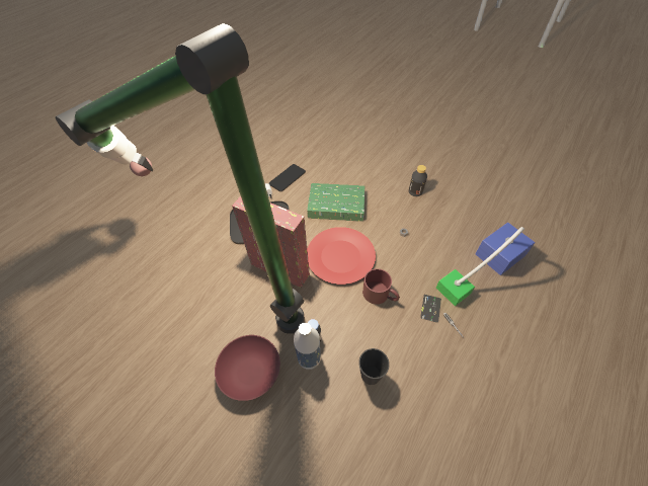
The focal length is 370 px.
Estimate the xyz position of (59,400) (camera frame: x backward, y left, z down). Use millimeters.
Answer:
(-994, 717, 427)

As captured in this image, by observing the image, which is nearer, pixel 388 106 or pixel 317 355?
pixel 317 355

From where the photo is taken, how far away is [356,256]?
1.25 m

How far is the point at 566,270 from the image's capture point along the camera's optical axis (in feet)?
3.96

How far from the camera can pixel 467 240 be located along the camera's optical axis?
128.6 cm

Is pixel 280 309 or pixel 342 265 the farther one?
pixel 342 265

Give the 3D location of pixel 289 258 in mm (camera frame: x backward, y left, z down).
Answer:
(-1072, 102, 46)

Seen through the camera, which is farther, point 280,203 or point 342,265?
point 280,203

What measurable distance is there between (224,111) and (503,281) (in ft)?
3.36

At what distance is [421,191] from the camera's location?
1.40 meters

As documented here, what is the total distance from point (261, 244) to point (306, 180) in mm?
743

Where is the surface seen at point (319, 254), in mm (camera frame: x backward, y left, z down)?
(-1254, 16, 40)

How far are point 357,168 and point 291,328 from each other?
750 millimetres

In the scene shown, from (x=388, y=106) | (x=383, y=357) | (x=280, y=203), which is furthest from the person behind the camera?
(x=388, y=106)

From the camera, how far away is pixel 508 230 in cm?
120.7

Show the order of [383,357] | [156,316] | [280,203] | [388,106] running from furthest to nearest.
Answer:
[388,106] → [280,203] → [156,316] → [383,357]

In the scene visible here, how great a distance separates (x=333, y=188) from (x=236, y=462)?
92.2 centimetres

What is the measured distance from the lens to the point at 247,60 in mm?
508

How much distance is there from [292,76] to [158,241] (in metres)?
1.16

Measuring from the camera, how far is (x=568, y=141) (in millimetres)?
1591

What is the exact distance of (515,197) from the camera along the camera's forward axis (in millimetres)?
1400

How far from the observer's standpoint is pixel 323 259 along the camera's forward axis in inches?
48.97

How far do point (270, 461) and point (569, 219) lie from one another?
1274mm
